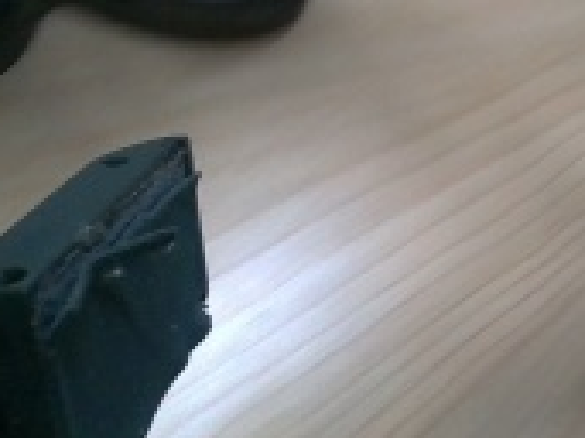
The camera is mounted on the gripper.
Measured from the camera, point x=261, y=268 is twenty centimetres away.
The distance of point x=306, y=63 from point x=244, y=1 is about three centimetres.
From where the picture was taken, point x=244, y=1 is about twenty-five centimetres away.
